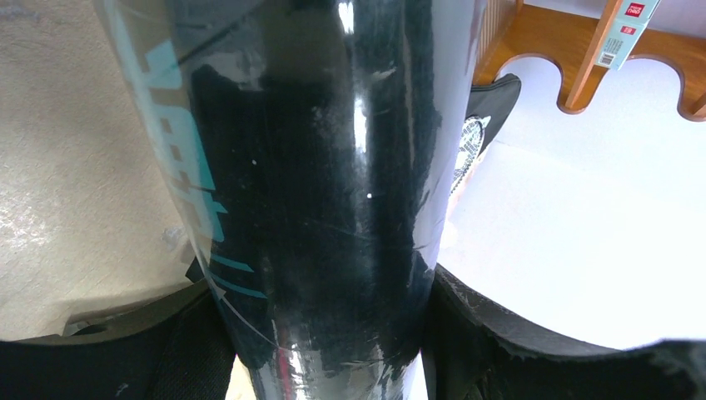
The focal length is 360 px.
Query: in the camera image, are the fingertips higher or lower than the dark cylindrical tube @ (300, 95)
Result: lower
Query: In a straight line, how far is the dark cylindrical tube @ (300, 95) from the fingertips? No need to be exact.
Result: approx 4 in
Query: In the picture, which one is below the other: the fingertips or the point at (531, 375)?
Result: the point at (531, 375)
